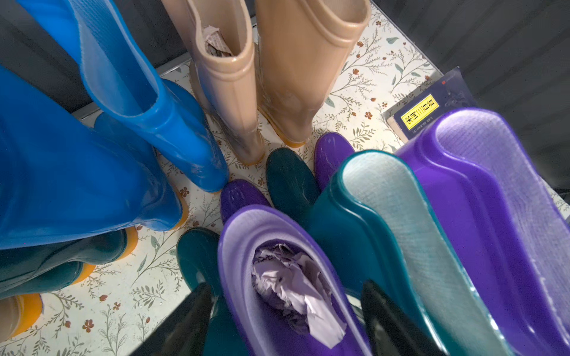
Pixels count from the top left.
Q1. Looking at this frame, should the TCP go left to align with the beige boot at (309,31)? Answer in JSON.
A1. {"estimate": false}

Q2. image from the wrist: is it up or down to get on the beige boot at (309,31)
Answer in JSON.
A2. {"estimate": "up"}

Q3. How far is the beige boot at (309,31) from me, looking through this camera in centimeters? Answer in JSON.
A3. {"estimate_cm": 16.4}

